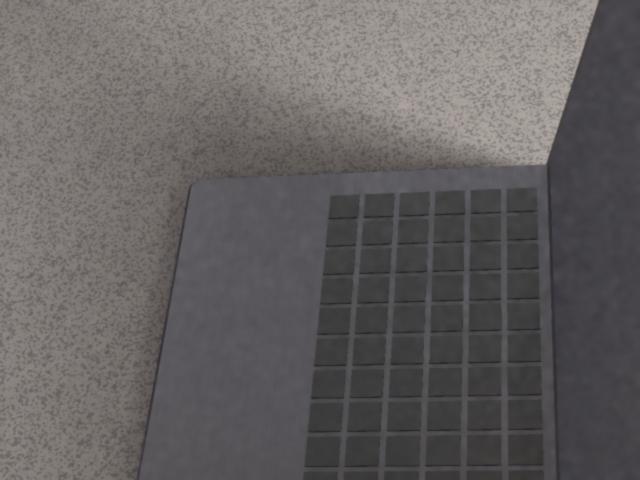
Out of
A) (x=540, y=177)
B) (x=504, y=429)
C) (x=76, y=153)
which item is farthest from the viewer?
(x=76, y=153)

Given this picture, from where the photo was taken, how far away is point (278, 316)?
724 mm

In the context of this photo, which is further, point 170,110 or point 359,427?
point 170,110

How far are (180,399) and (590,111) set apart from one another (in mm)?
243

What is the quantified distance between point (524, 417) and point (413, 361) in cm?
6.3

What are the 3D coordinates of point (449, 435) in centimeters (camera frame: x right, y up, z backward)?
(6.1, -9.2, -66.4)

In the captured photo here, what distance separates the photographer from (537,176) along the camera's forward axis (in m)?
0.758

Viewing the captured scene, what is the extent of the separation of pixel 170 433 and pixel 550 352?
18.9 cm

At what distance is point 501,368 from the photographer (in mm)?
684

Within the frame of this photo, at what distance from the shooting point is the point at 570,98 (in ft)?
2.349

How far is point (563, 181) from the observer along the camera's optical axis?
706mm

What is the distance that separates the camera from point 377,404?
680 mm

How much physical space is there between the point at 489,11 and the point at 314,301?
0.797 ft

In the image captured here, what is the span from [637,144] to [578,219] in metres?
0.103

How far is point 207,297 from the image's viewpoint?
0.739 metres

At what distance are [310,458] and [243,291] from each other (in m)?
0.110

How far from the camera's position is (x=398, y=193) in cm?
76.5

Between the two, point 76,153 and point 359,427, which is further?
point 76,153

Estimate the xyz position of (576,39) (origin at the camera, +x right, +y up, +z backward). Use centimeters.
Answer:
(15.2, 11.8, -83.6)

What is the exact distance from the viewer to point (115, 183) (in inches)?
32.21

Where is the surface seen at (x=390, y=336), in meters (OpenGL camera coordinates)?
(0.035, -0.048, -0.706)

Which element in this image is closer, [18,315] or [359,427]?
[359,427]

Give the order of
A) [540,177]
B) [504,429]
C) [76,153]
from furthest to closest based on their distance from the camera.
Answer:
[76,153] > [540,177] > [504,429]
